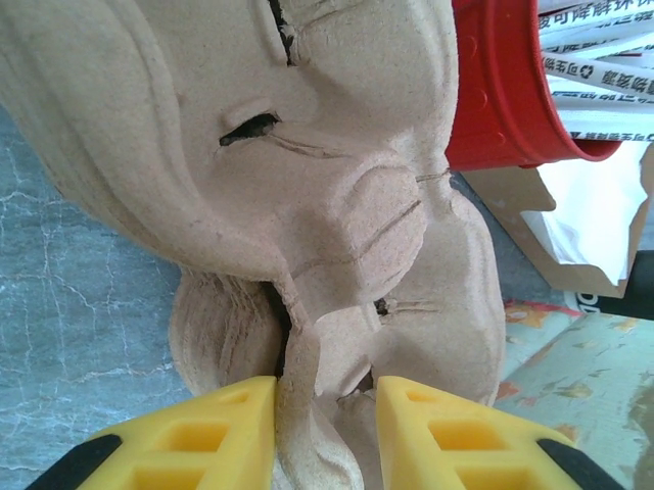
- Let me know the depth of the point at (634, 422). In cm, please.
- The camera is 17.9 centimeters from the point at (634, 422).
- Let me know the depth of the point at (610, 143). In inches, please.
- 7.0 inches or so.
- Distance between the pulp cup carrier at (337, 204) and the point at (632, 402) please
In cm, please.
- About 19.5 centimeters apart.
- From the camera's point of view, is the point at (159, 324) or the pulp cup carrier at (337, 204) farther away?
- The point at (159, 324).
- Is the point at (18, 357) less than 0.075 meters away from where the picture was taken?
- Nope
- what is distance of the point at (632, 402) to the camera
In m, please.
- Close to 0.190 meters.
